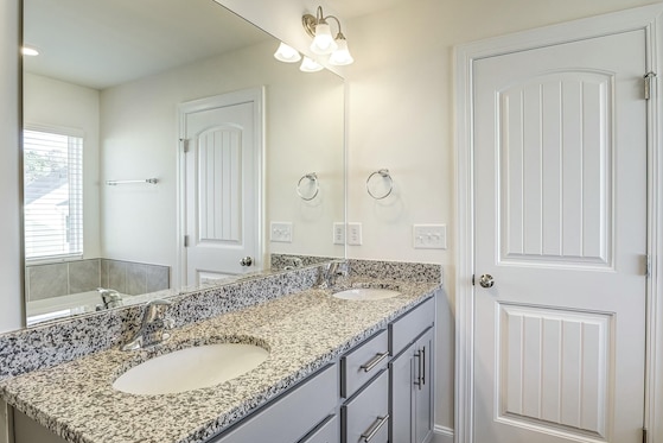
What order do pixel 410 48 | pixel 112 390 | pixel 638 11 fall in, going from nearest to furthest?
pixel 112 390, pixel 638 11, pixel 410 48

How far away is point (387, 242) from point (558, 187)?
0.88m

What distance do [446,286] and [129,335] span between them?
57.3 inches

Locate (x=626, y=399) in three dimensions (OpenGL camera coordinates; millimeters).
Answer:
(1250, -752, -1640)

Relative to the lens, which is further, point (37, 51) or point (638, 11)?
point (638, 11)

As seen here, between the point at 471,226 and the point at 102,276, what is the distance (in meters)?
1.57

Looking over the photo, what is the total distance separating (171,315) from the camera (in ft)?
4.27

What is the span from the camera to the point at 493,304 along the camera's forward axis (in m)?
1.90

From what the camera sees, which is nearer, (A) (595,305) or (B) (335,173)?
(A) (595,305)

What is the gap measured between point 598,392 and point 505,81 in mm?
1461

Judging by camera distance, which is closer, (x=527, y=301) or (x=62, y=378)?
(x=62, y=378)

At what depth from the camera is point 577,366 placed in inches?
68.1

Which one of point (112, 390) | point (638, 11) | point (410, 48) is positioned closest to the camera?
point (112, 390)

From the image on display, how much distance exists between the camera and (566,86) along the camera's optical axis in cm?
172

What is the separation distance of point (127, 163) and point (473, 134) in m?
1.53

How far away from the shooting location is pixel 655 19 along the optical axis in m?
1.54

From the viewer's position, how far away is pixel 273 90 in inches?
73.6

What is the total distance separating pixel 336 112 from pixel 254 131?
2.09 ft

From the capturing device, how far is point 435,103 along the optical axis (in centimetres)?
201

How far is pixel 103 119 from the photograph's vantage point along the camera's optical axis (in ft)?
3.83

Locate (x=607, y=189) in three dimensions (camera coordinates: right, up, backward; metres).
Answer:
(1.19, 0.14, -1.65)

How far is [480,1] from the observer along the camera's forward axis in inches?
74.3

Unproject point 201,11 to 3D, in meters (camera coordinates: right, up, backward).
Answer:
(-0.48, 0.78, -1.45)
